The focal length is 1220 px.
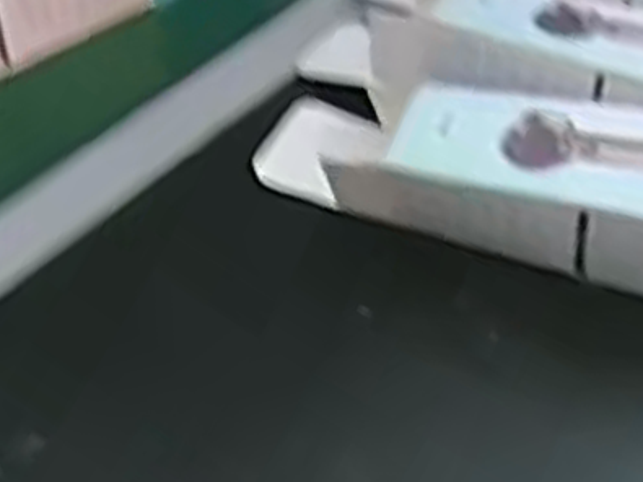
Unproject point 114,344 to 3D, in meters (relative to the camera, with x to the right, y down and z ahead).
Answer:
(-0.077, 0.039, 0.466)

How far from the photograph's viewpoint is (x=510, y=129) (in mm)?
474

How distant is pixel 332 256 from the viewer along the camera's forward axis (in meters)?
0.508

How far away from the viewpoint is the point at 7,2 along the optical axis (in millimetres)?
606

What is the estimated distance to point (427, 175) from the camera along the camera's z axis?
0.467m

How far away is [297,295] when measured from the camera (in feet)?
1.614

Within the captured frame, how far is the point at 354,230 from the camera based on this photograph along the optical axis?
0.521 meters

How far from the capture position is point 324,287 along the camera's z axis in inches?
19.48

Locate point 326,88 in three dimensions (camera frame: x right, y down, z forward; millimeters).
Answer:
(3, -73, 582)

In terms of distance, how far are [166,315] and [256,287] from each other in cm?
3.9

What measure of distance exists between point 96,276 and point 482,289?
0.154m

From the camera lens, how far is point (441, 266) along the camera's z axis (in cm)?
50.2

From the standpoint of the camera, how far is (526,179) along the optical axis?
1.500 ft

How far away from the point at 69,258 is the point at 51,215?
8.8cm

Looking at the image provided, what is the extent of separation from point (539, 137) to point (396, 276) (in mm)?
81

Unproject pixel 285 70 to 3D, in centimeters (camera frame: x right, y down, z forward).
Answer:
(-1.8, -8.5, 61.1)

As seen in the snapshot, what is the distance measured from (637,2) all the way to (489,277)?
149 mm
